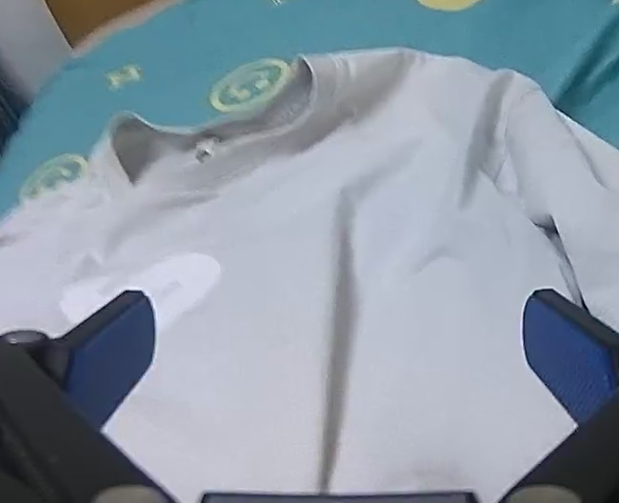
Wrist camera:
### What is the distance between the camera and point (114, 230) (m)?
0.47 m, roughly.

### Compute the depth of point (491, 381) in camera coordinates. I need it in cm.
The camera is 28 cm from point (491, 381).

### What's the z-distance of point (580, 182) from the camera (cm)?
34 cm from the camera.

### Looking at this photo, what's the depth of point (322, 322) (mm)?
I'd say 333 mm.

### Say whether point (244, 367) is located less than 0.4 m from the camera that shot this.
Yep

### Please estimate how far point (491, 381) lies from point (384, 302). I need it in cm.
Straight line: 7 cm.

